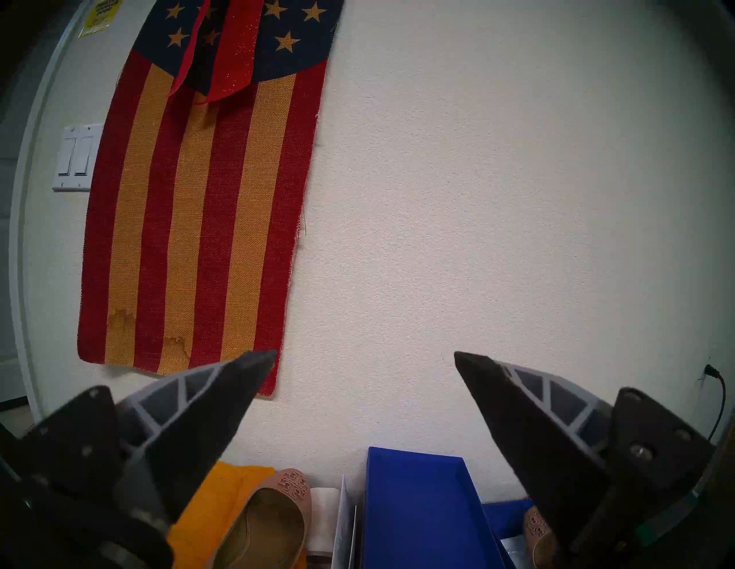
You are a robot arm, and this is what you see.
depth at the spot at 115,192	364mm
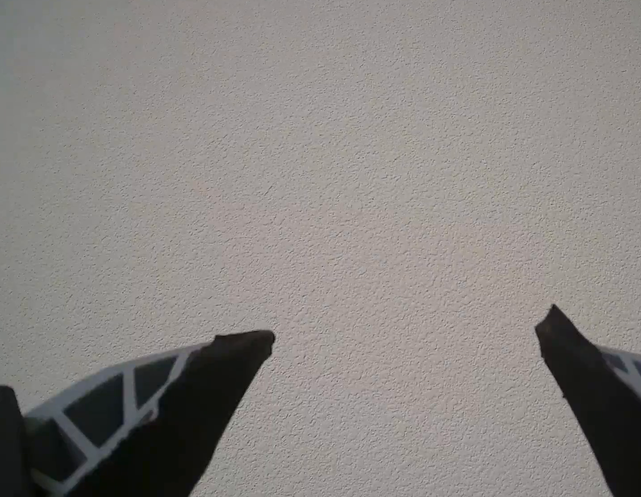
depth at the spot at 87,281	405mm
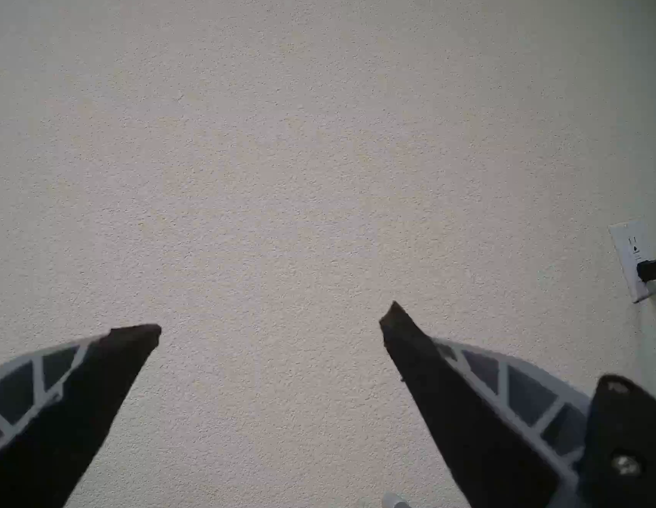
depth at the spot at 279,229	413mm
